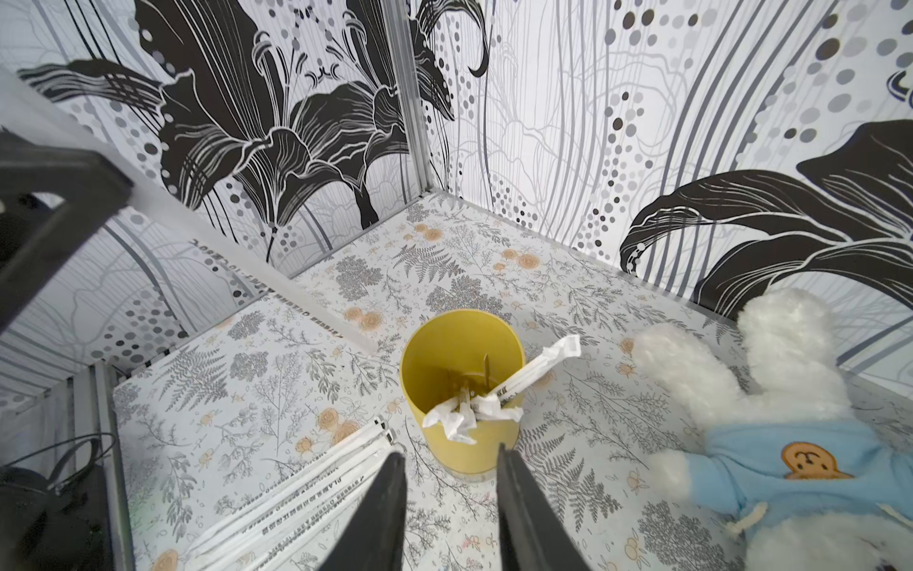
- Along the image's horizontal, which way should someone push the white teddy bear located at [797, 468] to move it toward the mustard-yellow cup located at [448, 348], right or left?
- left
- Using the usual image convention with the origin at the top-left corner, which has a greater row index: the white teddy bear located at [797, 468] or the mustard-yellow cup located at [448, 348]?
- the white teddy bear
- In top-left-origin pixel coordinates, is the y of the white teddy bear located at [797, 468] minus the y of the mustard-yellow cup located at [448, 348] negative or positive?
- positive
- Swinging the camera left or right would put the white teddy bear located at [797, 468] farther from the centre of view. Which is it?
- left
